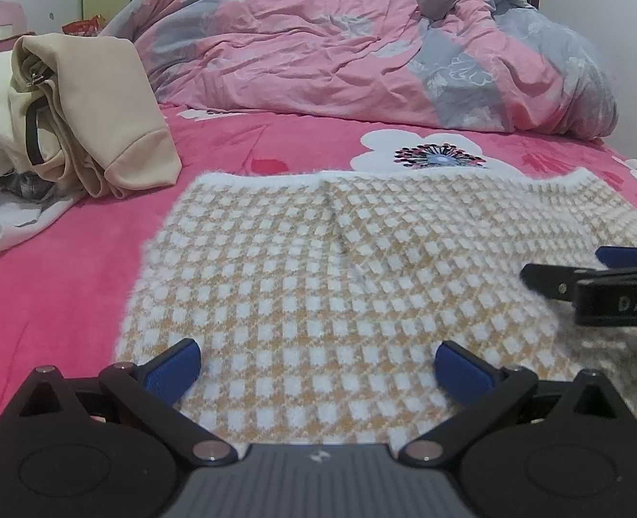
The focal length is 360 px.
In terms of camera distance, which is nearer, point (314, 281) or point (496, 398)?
point (496, 398)

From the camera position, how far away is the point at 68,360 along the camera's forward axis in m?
0.166

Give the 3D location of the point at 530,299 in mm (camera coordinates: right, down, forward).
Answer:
(110, 21, 164)

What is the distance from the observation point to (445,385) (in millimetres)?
127

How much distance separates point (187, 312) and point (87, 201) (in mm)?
289

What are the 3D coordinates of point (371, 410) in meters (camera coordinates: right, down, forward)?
(0.019, 0.056, 0.124)

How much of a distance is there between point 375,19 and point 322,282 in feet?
2.793

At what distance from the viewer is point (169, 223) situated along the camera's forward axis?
0.702 ft

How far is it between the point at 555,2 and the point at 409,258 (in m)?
2.245

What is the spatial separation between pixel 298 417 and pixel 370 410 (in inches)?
1.05

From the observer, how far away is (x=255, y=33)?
2.398ft

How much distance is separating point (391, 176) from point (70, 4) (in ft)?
7.649

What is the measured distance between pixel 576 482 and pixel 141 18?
43.16 inches

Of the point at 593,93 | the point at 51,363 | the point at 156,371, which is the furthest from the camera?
the point at 593,93

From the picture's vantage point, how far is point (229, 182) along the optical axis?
253mm

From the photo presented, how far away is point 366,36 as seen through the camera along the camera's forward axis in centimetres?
72.4

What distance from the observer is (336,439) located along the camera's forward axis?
11.4 centimetres

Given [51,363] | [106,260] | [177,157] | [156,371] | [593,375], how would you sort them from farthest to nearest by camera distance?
[177,157] > [106,260] > [51,363] > [156,371] > [593,375]

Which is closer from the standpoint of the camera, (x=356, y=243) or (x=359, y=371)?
(x=359, y=371)

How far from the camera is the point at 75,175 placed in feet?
1.087

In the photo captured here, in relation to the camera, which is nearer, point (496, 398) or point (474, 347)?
point (496, 398)

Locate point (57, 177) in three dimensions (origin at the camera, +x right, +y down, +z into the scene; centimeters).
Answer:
(-28.7, -9.0, 31.3)

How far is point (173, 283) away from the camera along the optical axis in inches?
6.85
